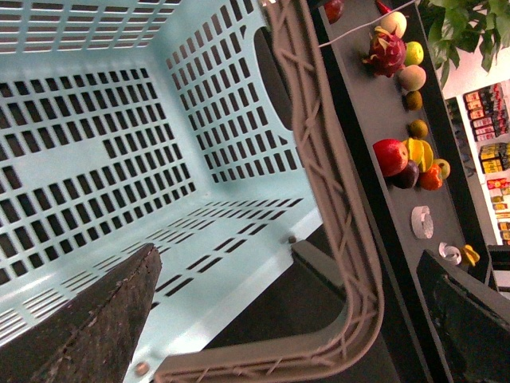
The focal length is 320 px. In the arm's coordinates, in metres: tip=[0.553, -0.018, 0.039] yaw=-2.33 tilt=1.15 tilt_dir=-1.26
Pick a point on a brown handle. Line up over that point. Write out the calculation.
Brown handle: pixel (335, 238)
Where the gripper would land: (30, 298)
Error right in the image ≈ 0.018 m
Error up in the image ≈ 0.007 m
Image right, in the arm's axes = (cos(yaw), sin(yaw)) = (cos(-2.33), sin(-2.33)) = (-0.688, -0.725)
Image up, in the arm's axes = (-sin(yaw), cos(yaw)) = (0.725, -0.688)
Move = error right × image right + error up × image up = 0.018 × (-0.688, -0.725) + 0.007 × (0.725, -0.688) = (-0.007, -0.018) m
Goal = tip + move = (0.553, -0.018) + (-0.007, -0.018) = (0.546, -0.036) m
Length of the move = √((-0.007)² + (-0.018)²) = 0.019 m
Lined up before moving (within 0.02 m)? 0.019 < 0.02, so yes
